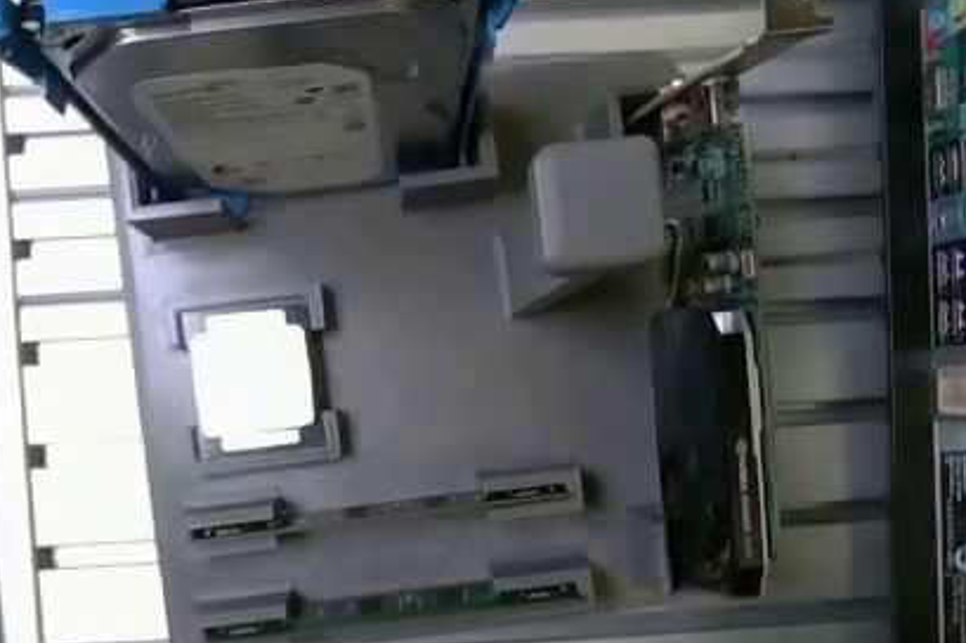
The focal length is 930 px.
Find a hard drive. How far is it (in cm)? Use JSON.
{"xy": [244, 65], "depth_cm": 22.2}
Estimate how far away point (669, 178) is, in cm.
30.9
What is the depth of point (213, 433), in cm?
33.7
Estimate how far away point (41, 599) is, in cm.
36.5
